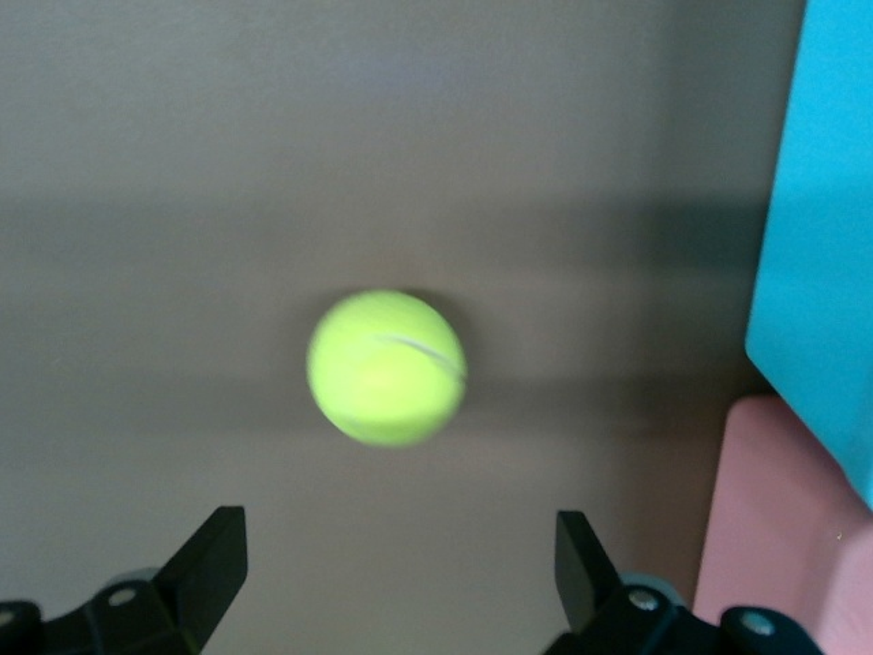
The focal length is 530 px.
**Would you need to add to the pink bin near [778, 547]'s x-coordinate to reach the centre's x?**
No.

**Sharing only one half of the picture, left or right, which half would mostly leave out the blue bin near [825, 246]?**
Left.

